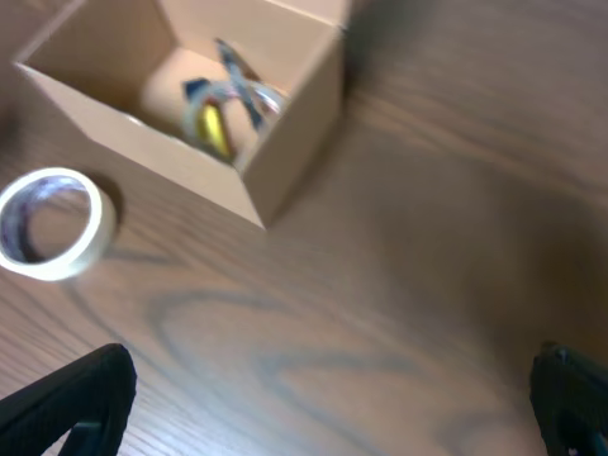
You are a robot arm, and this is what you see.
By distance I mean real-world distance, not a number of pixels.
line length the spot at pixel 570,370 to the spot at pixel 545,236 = 29 centimetres.
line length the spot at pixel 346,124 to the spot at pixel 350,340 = 19 centimetres.
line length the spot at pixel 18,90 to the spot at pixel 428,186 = 41 centimetres.
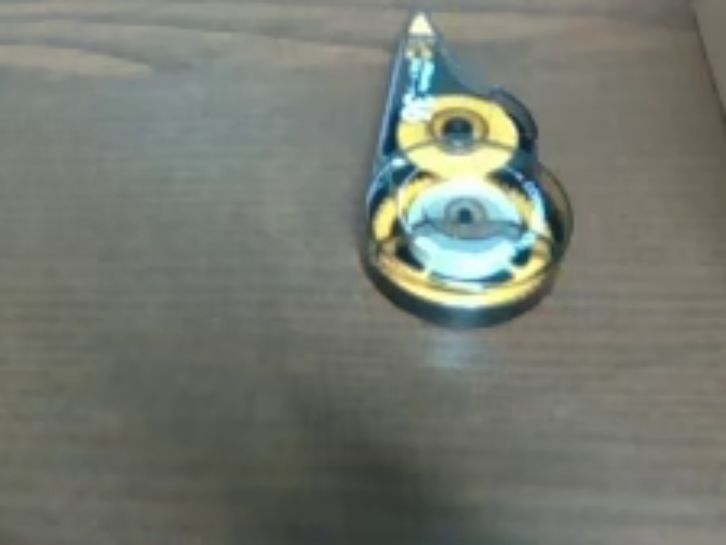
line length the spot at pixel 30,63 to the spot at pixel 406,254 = 13 centimetres.
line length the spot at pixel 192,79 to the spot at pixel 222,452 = 12 centimetres.
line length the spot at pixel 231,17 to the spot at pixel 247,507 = 16 centimetres.
